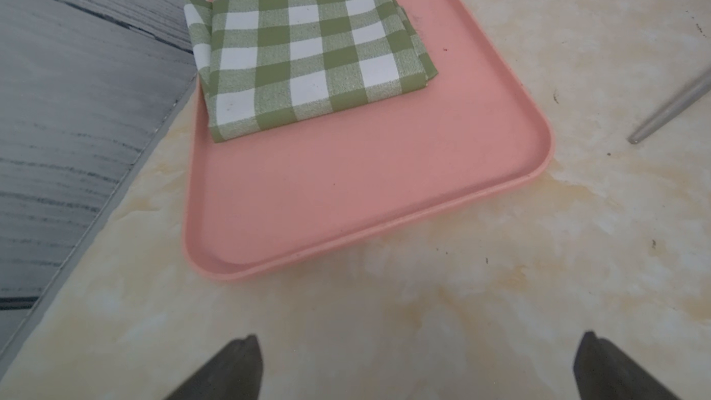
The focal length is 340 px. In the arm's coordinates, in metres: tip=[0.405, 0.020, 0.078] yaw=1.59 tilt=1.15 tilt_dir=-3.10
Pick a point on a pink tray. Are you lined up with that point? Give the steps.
Pink tray: at (306, 186)
Going straight down, the gripper lands at: (414, 381)
Error right in the picture ≈ -0.063 m
Error up in the picture ≈ 0.093 m
Picture right, in the arm's axes = (cos(yaw), sin(yaw)) = (cos(1.59), sin(1.59)) = (-0.019, 1.000)
Picture up, in the arm's axes = (-sin(yaw), cos(yaw)) = (-1.000, -0.019)
Move = error right * picture right + error up * picture up = -0.063 * (-0.019, 1.000) + 0.093 * (-1.000, -0.019) = (-0.092, -0.065) m
New position = tip + move = (0.405, 0.020) + (-0.092, -0.065) = (0.313, -0.045) m
Length of the move = sqrt((-0.092)^2 + (-0.065)^2) = 0.113 m
Lined up (within 0.02 m)? 0.113 >= 0.02, so no
